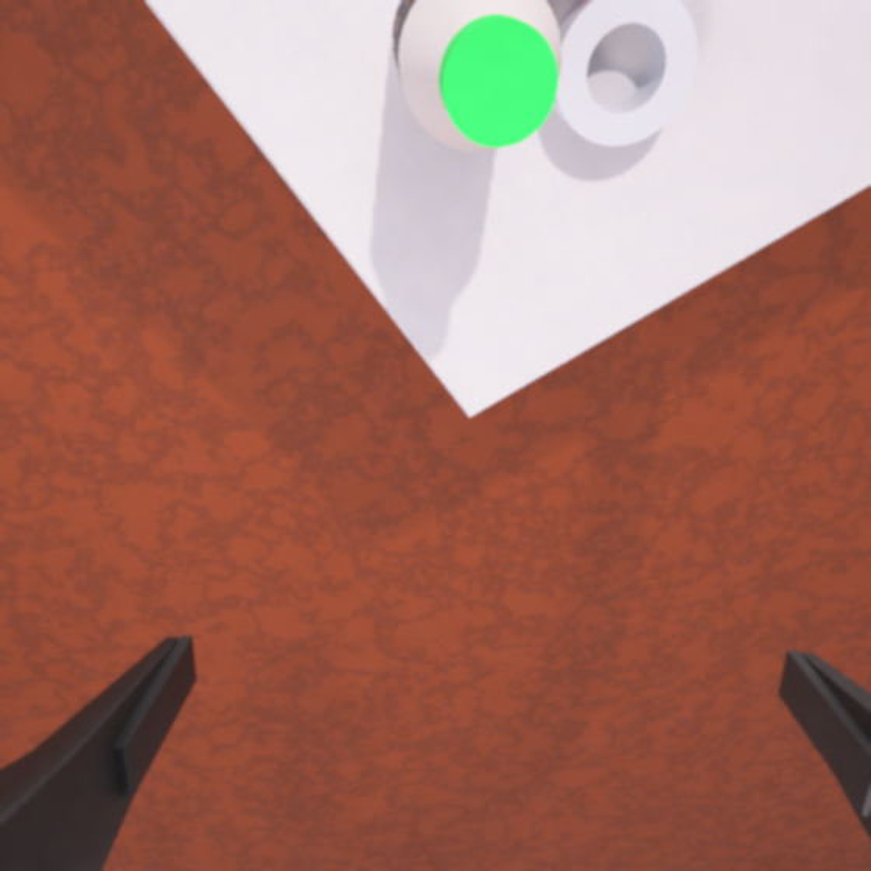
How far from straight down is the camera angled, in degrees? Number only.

36

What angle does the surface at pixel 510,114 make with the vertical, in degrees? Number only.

90

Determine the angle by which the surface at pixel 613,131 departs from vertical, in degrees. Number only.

90

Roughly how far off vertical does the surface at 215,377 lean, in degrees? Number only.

90

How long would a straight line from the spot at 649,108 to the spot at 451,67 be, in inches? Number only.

5.5

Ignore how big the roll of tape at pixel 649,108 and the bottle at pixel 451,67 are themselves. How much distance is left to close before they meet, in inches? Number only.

0.6

